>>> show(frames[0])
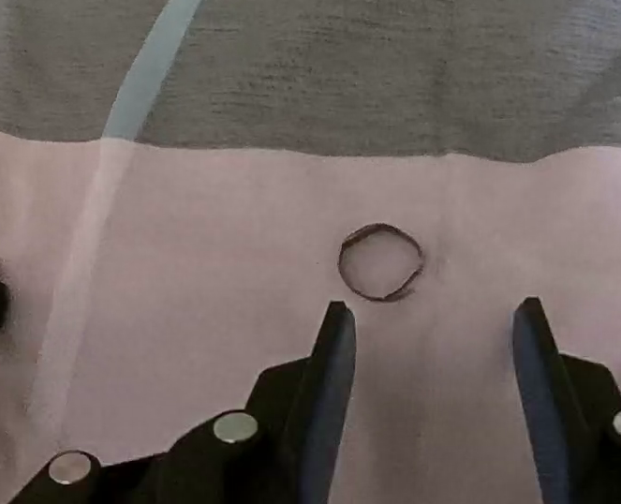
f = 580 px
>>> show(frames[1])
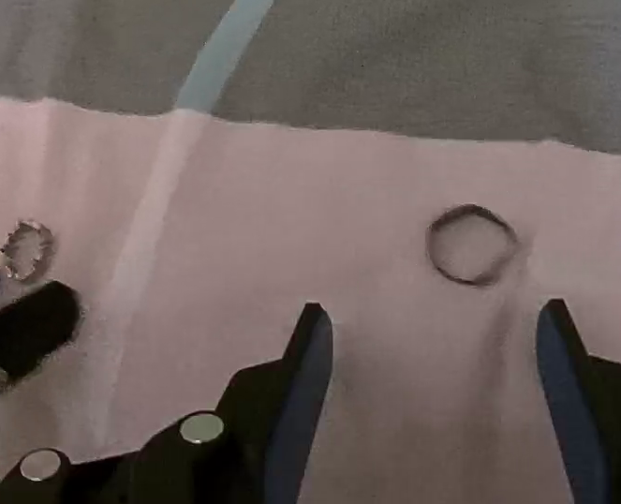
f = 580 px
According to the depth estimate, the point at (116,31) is two hundred thirteen millimetres from the camera.
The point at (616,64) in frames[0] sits one hundred forty-six millimetres from the camera.
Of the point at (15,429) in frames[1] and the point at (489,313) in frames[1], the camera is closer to the point at (489,313) in frames[1].
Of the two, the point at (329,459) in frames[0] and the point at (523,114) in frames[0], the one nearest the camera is the point at (329,459) in frames[0].
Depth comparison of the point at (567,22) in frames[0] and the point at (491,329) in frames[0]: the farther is the point at (567,22) in frames[0].
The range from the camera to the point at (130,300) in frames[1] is one hundred sixty-one millimetres.
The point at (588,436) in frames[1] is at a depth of seventy-seven millimetres.
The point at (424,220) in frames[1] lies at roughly one hundred forty-three millimetres from the camera.
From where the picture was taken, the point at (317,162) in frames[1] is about one hundred fifty-nine millimetres away.
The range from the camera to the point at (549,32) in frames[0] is one hundred fifty-six millimetres.
